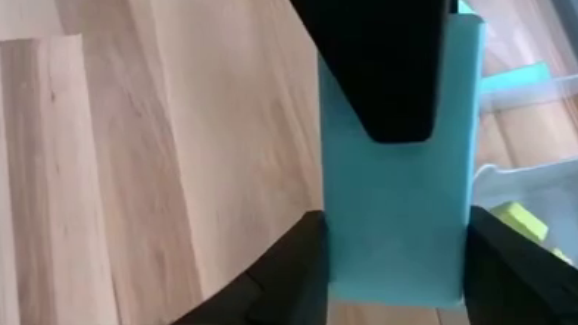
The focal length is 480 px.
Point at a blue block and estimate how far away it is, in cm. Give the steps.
Location: (394, 186)
Edges: (323, 152), (472, 162)
Span in pixels = sqrt((472 - 323)^2 + (162 - 152)^2) = 149 px
True span ≈ 2.7 cm
Distance from the camera = focal length * true span / span in pixels = 480 * 2.7 / 149 = 8.7 cm
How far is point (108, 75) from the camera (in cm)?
28.9
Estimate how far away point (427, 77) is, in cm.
7.3
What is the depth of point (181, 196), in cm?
27.7
